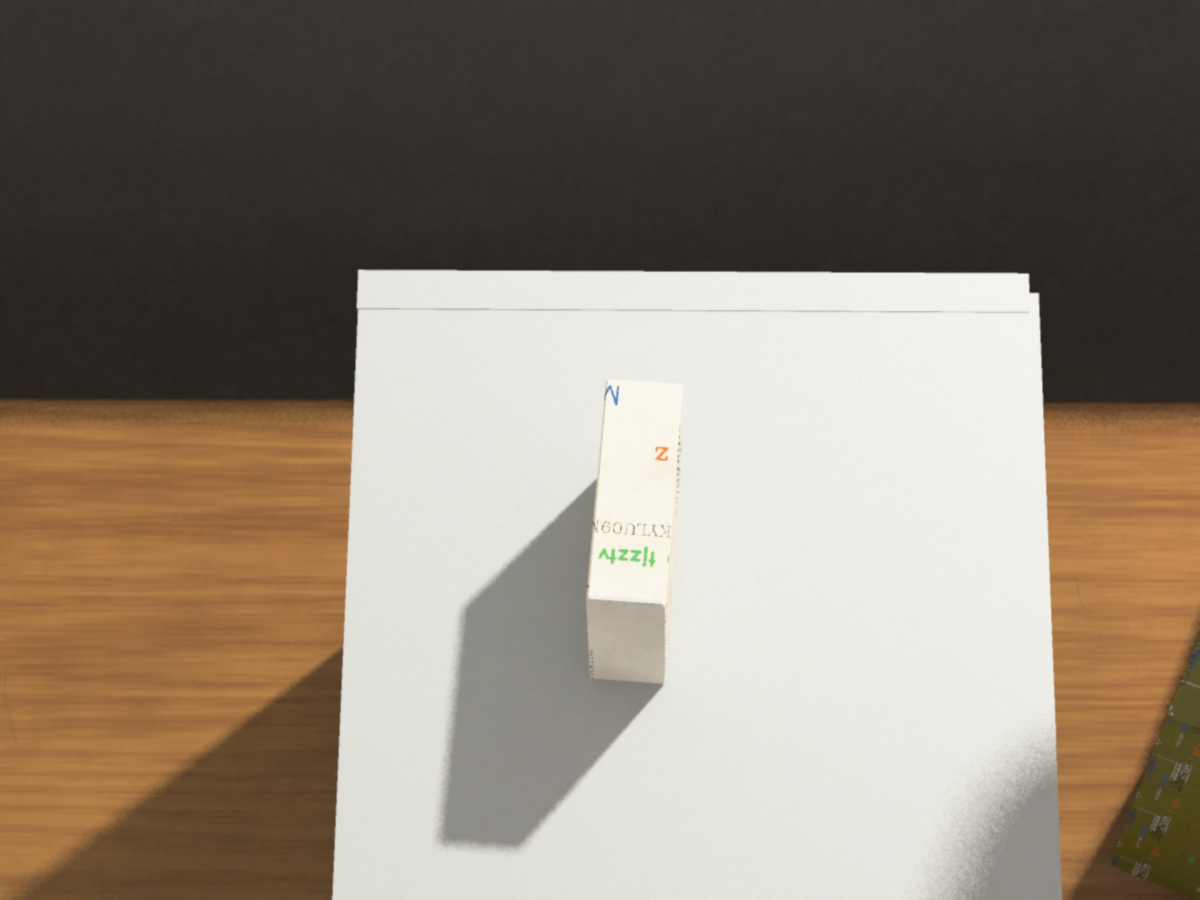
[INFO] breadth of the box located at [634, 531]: 3 cm
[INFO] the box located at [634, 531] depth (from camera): 125 cm
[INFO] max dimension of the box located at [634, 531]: 11 cm
